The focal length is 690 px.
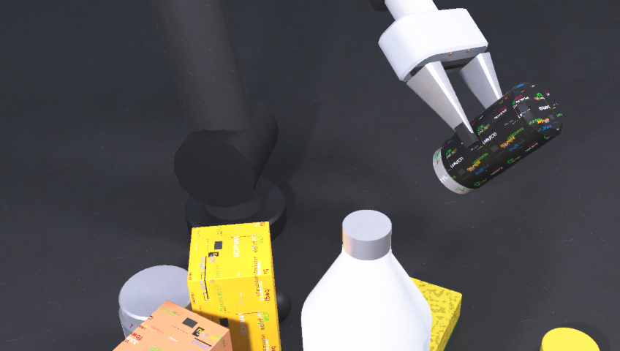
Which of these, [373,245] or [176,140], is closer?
[373,245]

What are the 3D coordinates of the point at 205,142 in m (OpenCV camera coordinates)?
(-0.120, -0.037, 0.789)

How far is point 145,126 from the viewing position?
1144mm

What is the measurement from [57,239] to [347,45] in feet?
2.32

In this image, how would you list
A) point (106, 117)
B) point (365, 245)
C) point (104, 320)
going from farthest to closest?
point (106, 117), point (104, 320), point (365, 245)

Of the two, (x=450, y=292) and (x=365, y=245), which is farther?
(x=450, y=292)

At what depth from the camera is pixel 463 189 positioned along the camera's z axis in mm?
793

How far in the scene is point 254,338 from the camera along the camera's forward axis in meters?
0.60

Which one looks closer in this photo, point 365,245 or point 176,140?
point 365,245

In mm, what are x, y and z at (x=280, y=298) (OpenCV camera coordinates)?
(-32, 135, 750)

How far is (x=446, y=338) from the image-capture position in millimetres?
720

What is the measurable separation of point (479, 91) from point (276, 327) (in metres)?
0.39

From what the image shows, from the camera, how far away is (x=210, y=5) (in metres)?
0.73

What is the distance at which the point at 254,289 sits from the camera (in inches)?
22.14

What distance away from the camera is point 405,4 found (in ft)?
2.58

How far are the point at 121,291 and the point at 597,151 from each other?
726 mm

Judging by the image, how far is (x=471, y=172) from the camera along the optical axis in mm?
762

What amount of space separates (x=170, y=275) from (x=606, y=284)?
49.9 cm

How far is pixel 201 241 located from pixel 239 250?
0.04 meters

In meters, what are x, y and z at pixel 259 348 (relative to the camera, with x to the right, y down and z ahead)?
(-0.044, 0.152, 0.603)

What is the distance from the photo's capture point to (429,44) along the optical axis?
0.74 m

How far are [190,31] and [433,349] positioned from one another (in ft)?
1.36

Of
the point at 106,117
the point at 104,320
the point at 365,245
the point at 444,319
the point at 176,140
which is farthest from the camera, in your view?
the point at 106,117
